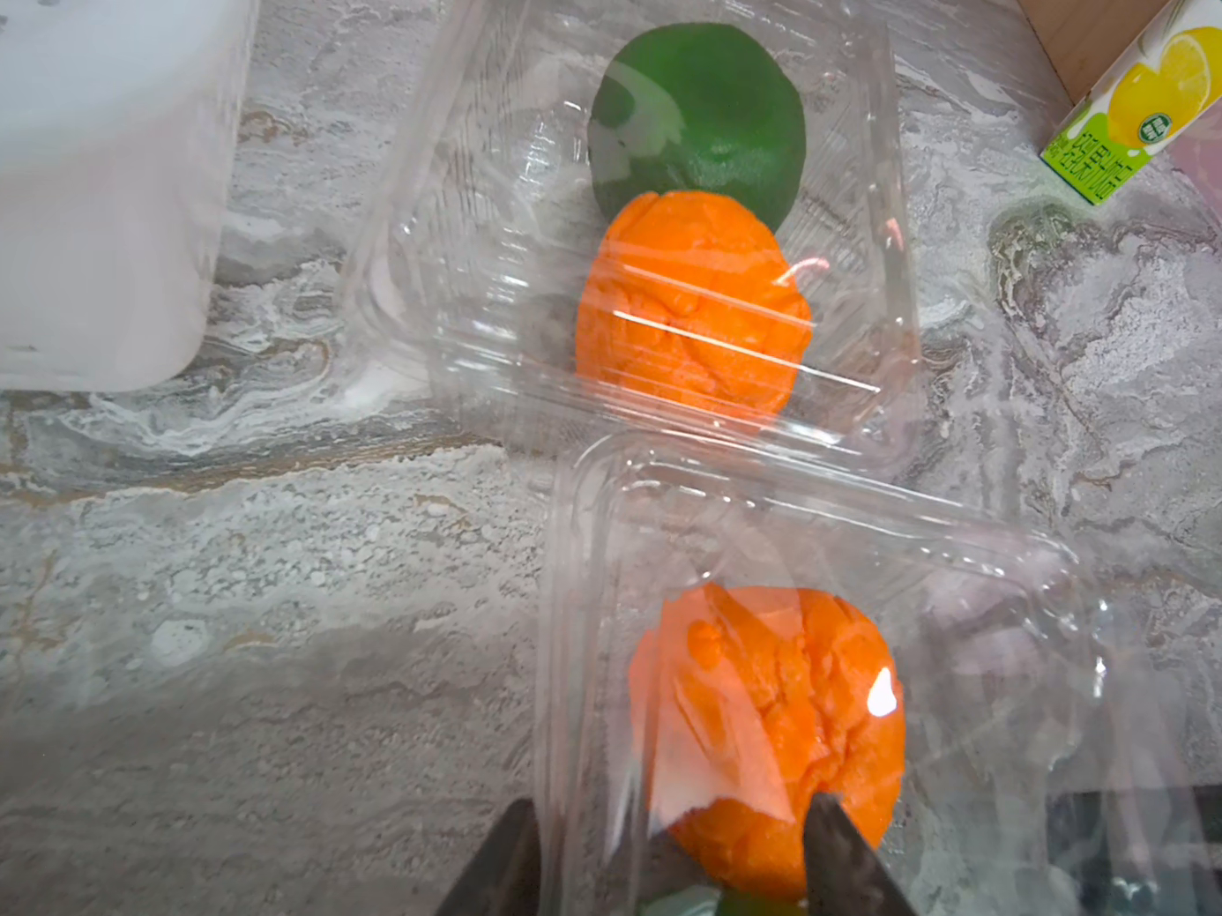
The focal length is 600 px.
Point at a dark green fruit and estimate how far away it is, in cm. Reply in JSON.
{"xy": [695, 106], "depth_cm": 17.5}
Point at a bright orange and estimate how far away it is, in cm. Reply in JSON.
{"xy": [695, 311], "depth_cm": 14.8}
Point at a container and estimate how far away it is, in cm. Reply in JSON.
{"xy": [483, 230], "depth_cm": 20.4}
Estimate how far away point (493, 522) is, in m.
0.167
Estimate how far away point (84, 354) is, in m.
0.122
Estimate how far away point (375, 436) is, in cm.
16.6
